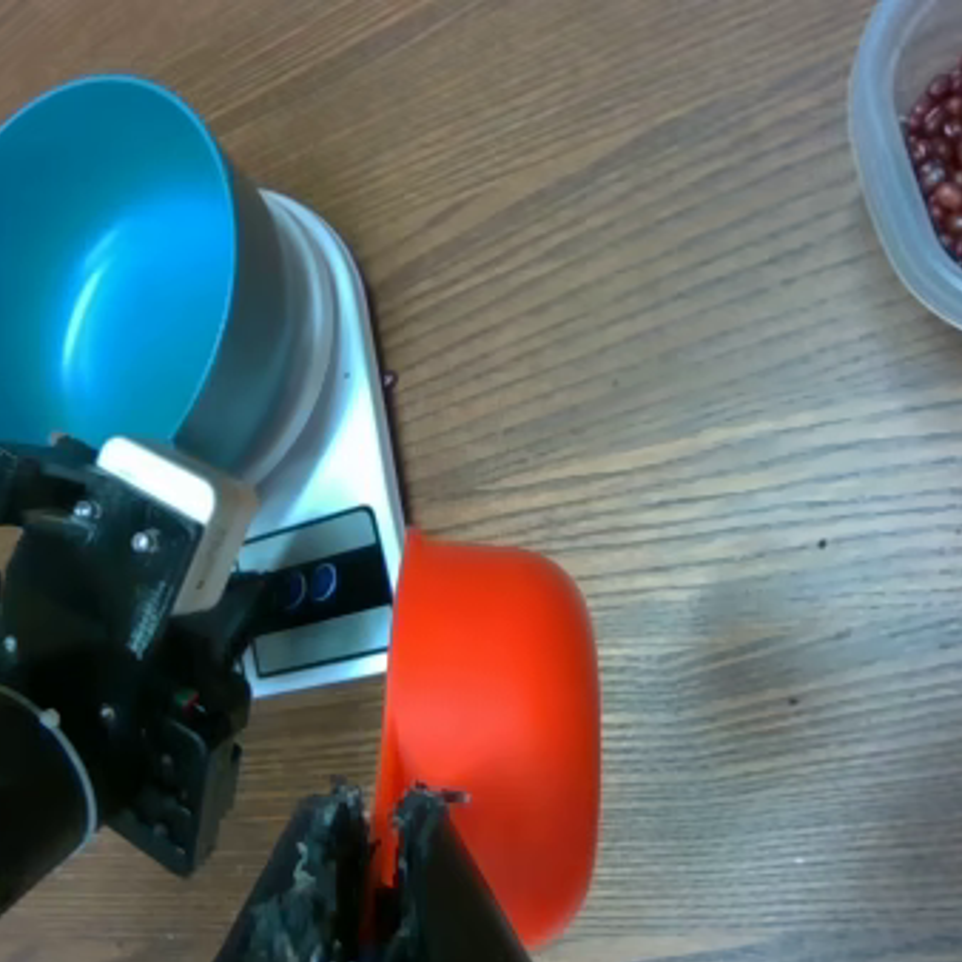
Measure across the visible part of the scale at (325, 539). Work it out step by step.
Actual size ≈ 18.2 cm
Edge pixels: (313, 687), (341, 239)
Size in the image = √((341 - 313)² + (687 - 239)²) = 449 px
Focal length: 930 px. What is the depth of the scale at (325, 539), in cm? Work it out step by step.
Depth = focal length × actual size / size in the image = 930 × 18.2 / 449 = 37.7 cm
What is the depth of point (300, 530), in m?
0.368
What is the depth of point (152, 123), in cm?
34.4
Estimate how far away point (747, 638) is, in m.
0.304
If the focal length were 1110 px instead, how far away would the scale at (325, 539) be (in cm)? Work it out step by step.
Depth = focal length × actual size / size in the image = 1110 × 18.2 / 449 = 45.0 cm
